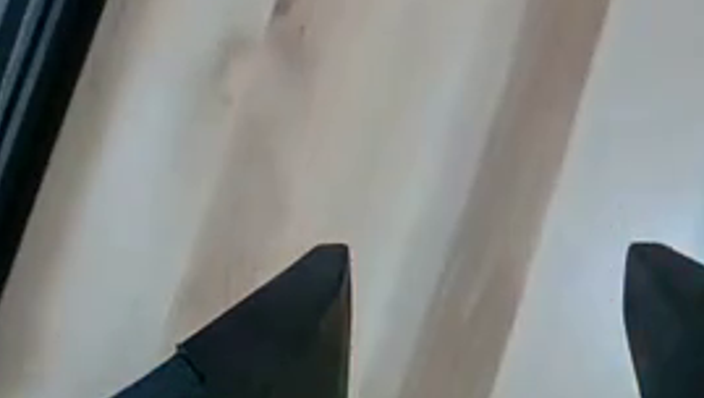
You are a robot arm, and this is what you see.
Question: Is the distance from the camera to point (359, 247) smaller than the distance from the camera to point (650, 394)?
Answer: no

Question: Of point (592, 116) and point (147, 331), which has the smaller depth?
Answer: point (592, 116)

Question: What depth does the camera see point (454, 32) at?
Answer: 11.3 inches

